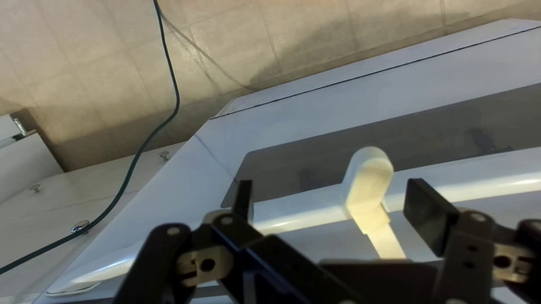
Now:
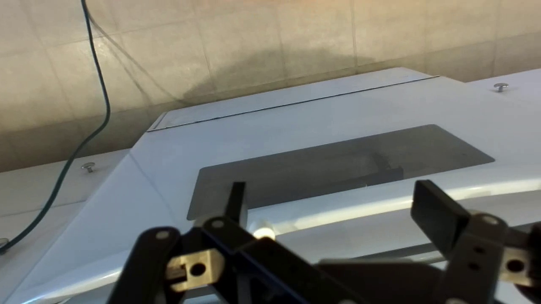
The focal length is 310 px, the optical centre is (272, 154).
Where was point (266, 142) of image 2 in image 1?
[321, 121]
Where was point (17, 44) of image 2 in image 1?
[108, 48]
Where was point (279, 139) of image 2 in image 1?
[336, 117]
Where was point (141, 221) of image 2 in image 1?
[180, 207]
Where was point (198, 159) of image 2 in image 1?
[250, 143]
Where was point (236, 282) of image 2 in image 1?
on the gripper
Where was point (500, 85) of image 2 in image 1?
out of view
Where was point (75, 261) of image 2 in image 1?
[115, 245]
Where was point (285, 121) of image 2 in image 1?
[347, 97]
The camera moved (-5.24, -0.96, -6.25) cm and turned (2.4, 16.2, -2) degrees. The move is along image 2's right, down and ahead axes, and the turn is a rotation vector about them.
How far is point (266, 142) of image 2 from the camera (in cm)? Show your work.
Same point in image 1: (321, 121)
Lens distortion: small
Corrected for the turn = (321, 121) rotated by (-2.4, -16.2, 2) degrees = (234, 134)
Disparity in x = 234 - 266 = -32 px
Pixels from centre = 234 - 272 = -38 px
Depth = (focal length * move right - pixels from centre * move ahead) / disparity = (310 * (-5.24) - (-38) * (-6.25)) / (-32) = (-1624.4 - 237.5) / (-32) = -1861.9 / (-32) = 58.2 cm
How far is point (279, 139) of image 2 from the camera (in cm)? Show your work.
Same point in image 1: (336, 117)
Lens distortion: small
Corrected for the turn = (336, 117) rotated by (-2.4, -16.2, 2) degrees = (248, 131)
Disparity in x = 248 - 279 = -31 px
Pixels from centre = 248 - 272 = -24 px
Depth = (focal length * move right - pixels from centre * move ahead) / disparity = (310 * (-5.24) - (-24) * (-6.25)) / (-31) = (-1624.4 - 150) / (-31) = -1774.4 / (-31) = 57.2 cm
